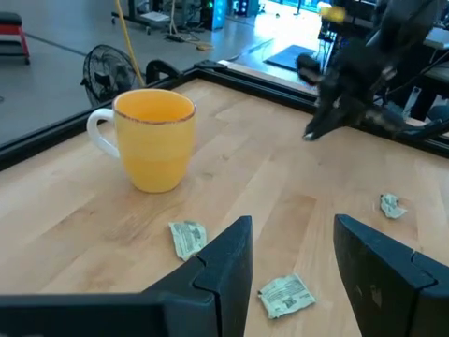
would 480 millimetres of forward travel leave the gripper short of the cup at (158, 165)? no
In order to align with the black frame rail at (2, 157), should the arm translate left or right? left
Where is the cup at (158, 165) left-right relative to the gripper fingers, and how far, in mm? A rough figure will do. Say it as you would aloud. left by one hundred twenty-seven millimetres
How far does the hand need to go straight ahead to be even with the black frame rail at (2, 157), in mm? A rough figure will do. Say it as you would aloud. two hundred thirty-four millimetres
